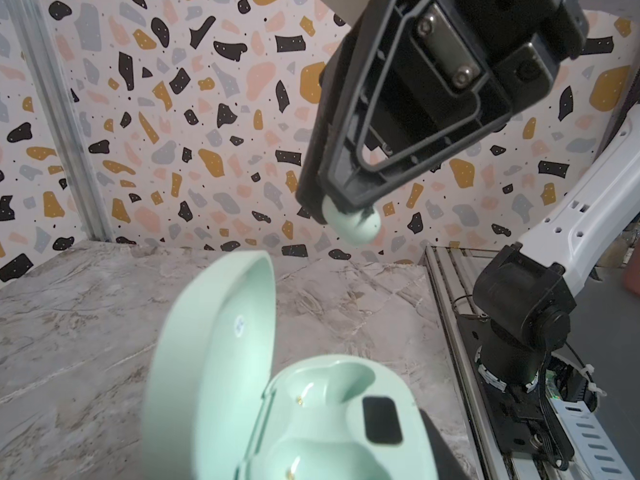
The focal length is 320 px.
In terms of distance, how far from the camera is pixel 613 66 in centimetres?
50.8

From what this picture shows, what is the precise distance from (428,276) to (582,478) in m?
0.362

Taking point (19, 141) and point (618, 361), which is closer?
point (618, 361)

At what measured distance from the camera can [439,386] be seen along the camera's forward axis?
1.243ft

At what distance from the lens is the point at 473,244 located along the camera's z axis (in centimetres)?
67.1

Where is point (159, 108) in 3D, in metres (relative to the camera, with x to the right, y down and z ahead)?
(-0.307, -0.235, 0.647)

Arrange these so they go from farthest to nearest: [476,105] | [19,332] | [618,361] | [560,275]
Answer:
[19,332] > [618,361] > [560,275] > [476,105]

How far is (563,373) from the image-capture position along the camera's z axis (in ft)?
1.276

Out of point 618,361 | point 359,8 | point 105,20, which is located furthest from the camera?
point 105,20

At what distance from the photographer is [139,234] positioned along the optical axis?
76.8 cm

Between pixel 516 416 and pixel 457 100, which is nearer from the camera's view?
pixel 457 100

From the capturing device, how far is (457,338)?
1.437ft

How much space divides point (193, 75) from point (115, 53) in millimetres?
142

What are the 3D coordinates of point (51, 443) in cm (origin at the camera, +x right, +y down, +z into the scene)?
(-26.5, 18.8, 32.8)

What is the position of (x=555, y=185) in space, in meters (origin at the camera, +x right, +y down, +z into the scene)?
(0.450, -0.096, 0.593)

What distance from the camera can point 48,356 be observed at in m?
0.426

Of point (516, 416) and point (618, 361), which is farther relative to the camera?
point (618, 361)

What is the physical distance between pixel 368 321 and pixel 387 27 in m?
0.413

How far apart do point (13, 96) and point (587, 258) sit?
86.7cm

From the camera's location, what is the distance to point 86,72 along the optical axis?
2.075 ft

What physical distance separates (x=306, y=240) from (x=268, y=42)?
360 mm

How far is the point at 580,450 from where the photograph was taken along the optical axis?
0.305 meters

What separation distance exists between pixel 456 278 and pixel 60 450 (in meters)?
0.575
